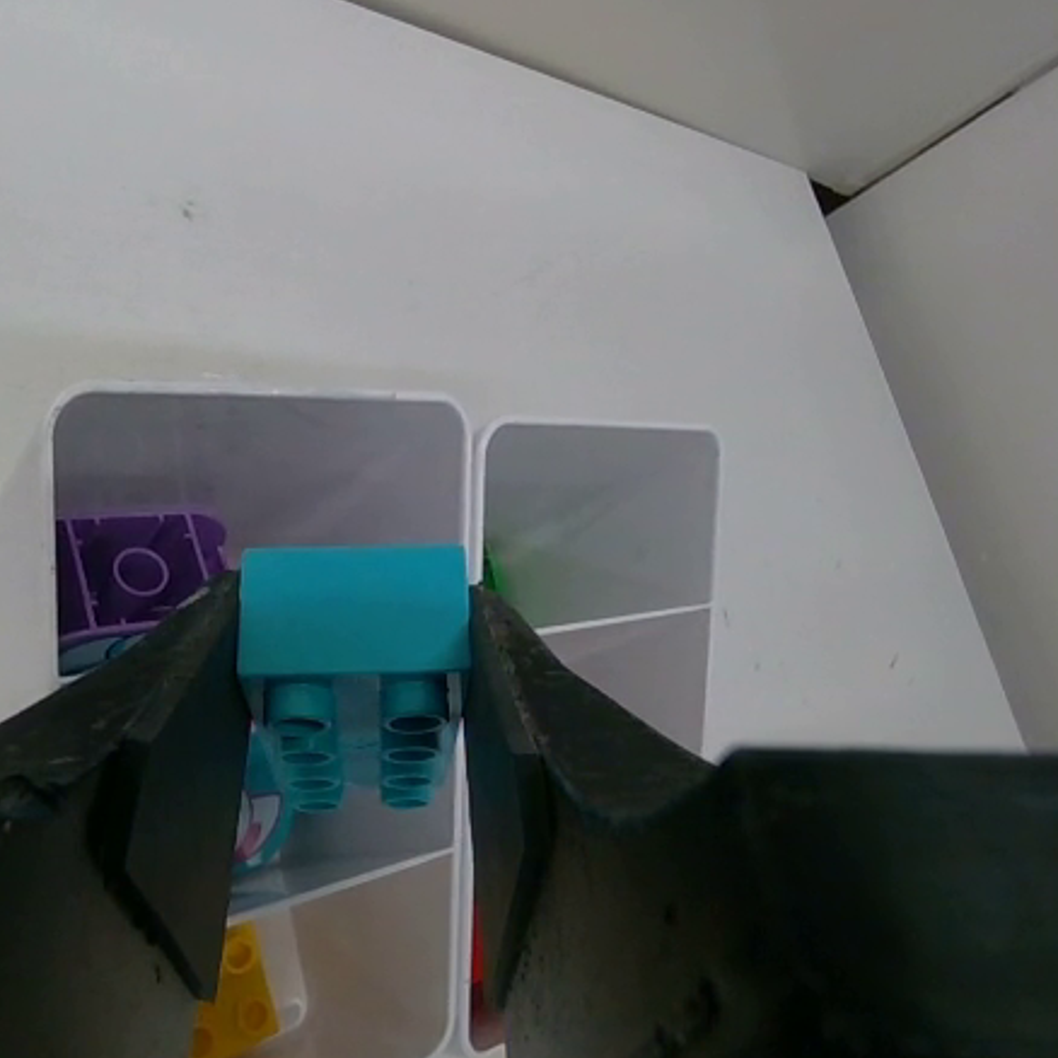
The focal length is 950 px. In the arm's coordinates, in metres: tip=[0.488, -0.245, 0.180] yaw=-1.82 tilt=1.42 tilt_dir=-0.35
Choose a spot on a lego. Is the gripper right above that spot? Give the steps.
Lego: at (233, 1025)
Spot straight below the gripper: (357, 609)
Error right in the picture ≈ 0.051 m (as if seen from straight overhead; perspective puts the point's pixel left of the landing spot)
Error up in the picture ≈ -0.059 m
Picture right, in the arm's axes = (cos(yaw), sin(yaw)) = (cos(-1.82), sin(-1.82)) = (-0.247, -0.969)
Picture up, in the arm's axes = (-sin(yaw), cos(yaw)) = (0.969, -0.247)
Move = error right × picture right + error up × picture up = 0.051 × (-0.247, -0.969) + (-0.059) × (0.969, -0.247) = (-0.070, -0.035) m
New position = tip + move = (0.488, -0.245) + (-0.070, -0.035) = (0.418, -0.280) m
Length of the move = √((-0.070)² + (-0.035)²) = 0.078 m
Lined up (within 0.02 m)? 0.078 ≥ 0.02, so no
